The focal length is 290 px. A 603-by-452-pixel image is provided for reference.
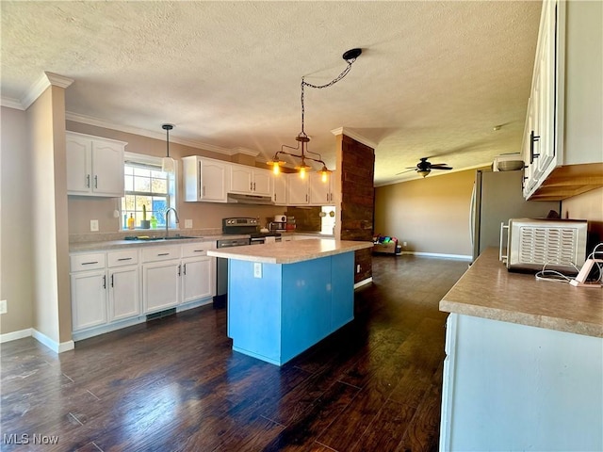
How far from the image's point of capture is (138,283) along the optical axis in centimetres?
322

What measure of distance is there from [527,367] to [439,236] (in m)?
8.39

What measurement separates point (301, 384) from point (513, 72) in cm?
311

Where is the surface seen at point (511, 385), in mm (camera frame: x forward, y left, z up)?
(1079, -775, -590)

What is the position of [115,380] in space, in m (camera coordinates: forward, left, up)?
(2.14, 1.36, -1.14)

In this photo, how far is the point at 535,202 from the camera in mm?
3334

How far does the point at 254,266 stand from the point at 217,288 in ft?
6.04

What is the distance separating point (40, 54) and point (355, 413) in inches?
131

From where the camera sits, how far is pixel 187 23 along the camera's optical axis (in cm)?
182

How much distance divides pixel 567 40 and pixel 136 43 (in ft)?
7.86

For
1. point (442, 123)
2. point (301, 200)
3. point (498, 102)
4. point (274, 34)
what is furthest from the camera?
point (301, 200)

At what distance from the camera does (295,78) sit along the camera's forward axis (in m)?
2.57

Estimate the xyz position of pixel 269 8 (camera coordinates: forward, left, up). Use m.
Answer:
(1.70, 0.18, 1.27)

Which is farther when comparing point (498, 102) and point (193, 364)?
point (498, 102)

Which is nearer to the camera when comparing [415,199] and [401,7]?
[401,7]

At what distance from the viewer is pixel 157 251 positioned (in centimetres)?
340

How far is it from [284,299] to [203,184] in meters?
2.58

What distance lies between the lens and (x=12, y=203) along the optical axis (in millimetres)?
2859

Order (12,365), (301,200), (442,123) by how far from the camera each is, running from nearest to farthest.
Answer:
(12,365)
(442,123)
(301,200)

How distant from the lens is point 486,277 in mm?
1645

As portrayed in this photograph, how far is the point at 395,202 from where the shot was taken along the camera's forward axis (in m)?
9.59

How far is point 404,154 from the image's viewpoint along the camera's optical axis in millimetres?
5934

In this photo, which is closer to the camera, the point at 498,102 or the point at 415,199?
the point at 498,102
